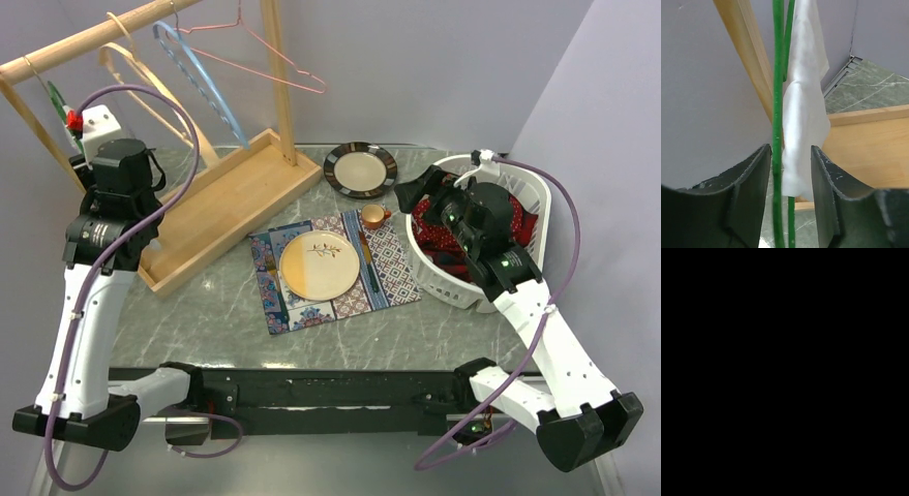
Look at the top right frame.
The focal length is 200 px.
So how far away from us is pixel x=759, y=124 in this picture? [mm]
~501 millimeters
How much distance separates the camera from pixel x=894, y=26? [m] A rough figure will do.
~0.54 meters
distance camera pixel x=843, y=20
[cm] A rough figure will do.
~54 centimeters
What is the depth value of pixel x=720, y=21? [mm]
~286 millimeters
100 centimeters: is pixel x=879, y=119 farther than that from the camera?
no
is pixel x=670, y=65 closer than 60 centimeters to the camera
yes
